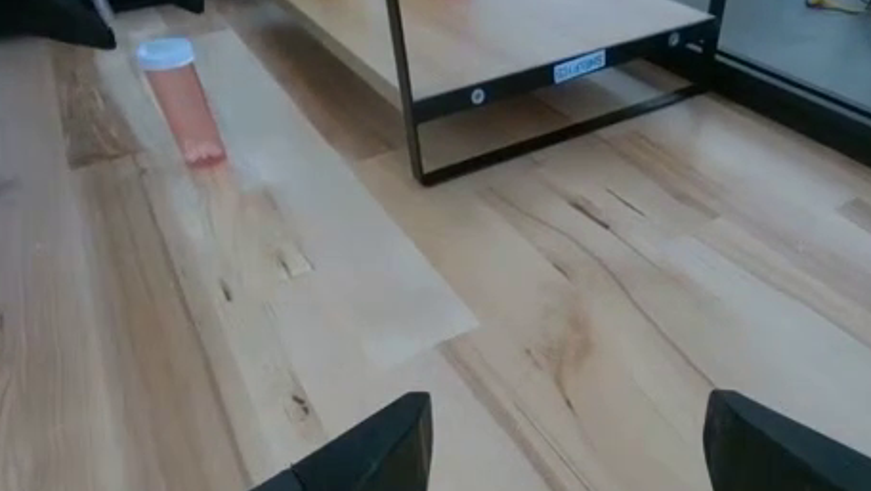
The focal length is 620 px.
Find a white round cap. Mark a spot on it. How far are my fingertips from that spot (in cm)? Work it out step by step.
Where the fingertips would meet: at (570, 417), depth ≈ 10.9 cm
White round cap: at (165, 54), depth ≈ 30.6 cm
Ahead = object depth − fingertip depth = 30.6 − 10.9 = 19.7 cm
Right of the fingertips ≈ -18.2 cm
Down from the fingertips ≈ -14.6 cm
Total distance = √(ahead² + right² + down²) = √(19.7² + (-18.2)² + (-14.6)²) = 30.5 cm
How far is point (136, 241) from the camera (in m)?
0.294
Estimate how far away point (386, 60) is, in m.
0.327
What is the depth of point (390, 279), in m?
0.268
